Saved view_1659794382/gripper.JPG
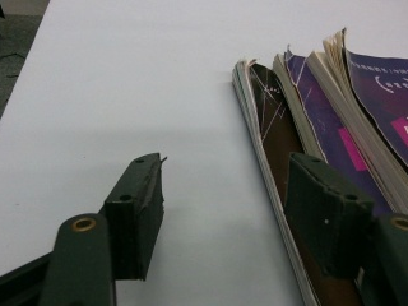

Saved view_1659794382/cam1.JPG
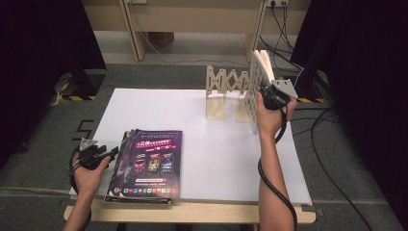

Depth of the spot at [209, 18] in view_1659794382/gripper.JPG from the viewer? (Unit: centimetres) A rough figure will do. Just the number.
22
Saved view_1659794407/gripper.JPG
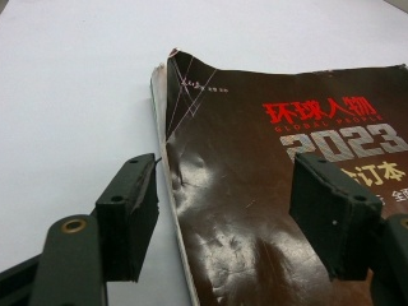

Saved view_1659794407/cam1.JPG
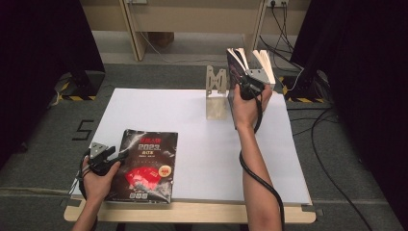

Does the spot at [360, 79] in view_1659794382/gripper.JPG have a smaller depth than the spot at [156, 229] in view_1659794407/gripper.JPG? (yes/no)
no
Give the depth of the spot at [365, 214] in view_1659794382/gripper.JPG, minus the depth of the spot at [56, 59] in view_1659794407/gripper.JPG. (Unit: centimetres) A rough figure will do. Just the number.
-15
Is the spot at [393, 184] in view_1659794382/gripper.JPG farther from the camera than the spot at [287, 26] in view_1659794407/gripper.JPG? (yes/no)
no
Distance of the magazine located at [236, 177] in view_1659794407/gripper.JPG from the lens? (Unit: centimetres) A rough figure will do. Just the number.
14
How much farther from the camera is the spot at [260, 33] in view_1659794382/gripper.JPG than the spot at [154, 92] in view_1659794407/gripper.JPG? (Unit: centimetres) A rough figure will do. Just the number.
5
